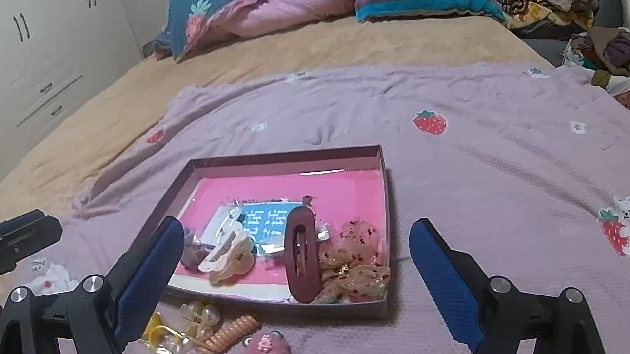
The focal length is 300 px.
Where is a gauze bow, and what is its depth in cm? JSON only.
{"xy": [350, 267], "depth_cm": 26.3}
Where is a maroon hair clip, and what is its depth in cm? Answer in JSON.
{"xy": [300, 262], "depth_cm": 27.7}
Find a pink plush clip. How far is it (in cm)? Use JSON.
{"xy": [267, 350], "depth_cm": 20.6}
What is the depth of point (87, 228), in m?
0.427
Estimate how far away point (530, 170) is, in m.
0.306
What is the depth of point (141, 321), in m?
0.069
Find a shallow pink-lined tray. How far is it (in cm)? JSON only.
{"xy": [348, 182], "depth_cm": 39.8}
